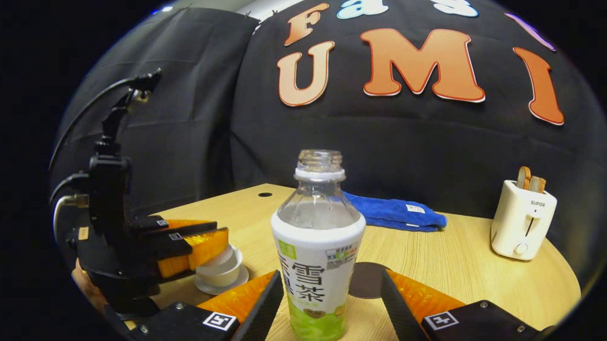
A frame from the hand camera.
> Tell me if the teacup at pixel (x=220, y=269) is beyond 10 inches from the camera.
no
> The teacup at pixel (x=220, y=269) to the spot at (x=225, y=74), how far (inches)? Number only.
41.1
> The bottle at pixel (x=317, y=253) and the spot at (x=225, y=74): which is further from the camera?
spot at (x=225, y=74)
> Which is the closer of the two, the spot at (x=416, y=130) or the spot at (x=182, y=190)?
spot at (x=416, y=130)
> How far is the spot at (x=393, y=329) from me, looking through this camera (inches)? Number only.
4.6
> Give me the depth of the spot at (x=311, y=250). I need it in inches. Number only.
3.5
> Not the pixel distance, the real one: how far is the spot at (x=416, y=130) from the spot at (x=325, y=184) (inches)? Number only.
18.0
